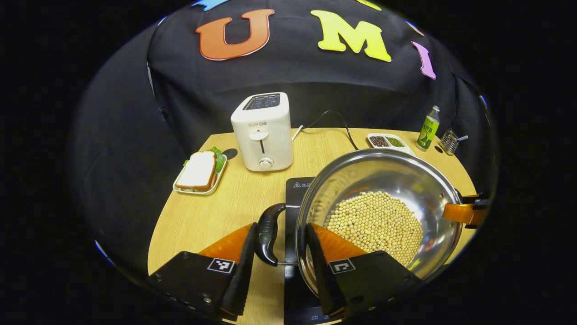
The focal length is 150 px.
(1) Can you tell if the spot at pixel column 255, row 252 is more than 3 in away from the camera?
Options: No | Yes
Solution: Yes
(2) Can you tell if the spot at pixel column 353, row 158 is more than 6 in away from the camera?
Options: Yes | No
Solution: Yes
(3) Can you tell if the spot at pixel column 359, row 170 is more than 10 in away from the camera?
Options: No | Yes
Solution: No
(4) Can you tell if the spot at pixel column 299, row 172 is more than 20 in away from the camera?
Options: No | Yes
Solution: No
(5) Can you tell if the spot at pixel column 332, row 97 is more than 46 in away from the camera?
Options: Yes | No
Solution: No
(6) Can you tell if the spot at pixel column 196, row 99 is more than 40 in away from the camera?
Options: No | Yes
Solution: No
